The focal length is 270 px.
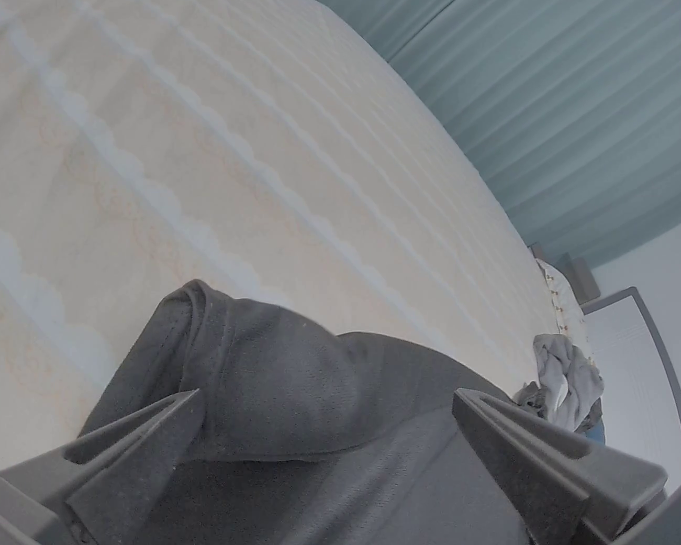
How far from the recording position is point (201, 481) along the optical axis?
8.0cm

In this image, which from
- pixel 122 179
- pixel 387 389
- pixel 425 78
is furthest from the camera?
pixel 425 78

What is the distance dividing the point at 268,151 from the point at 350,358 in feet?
0.518

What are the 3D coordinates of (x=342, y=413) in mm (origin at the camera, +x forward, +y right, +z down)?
(126, 2, 70)

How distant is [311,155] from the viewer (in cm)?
22.6

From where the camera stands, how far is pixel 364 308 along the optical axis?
0.188m

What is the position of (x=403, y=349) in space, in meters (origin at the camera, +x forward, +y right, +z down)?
(0.186, 0.045, 0.054)

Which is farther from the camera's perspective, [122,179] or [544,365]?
[544,365]

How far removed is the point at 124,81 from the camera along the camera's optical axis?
122mm

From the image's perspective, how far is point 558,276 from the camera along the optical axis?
43.41 inches

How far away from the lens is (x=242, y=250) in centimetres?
14.2

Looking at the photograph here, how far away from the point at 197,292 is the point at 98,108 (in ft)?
0.427

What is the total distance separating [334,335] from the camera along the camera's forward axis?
0.154 metres

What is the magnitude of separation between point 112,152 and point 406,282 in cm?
23.5

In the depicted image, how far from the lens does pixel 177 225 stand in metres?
0.121

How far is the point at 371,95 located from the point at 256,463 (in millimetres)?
556

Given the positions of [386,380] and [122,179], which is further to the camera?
[386,380]

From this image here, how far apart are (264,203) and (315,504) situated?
17.0 cm

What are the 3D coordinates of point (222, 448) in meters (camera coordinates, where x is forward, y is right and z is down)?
(0.088, -0.045, 0.068)

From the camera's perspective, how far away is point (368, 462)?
132 mm

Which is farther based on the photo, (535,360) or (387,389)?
(535,360)

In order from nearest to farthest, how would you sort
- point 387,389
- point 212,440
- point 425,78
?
1. point 212,440
2. point 387,389
3. point 425,78

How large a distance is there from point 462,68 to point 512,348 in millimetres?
1250
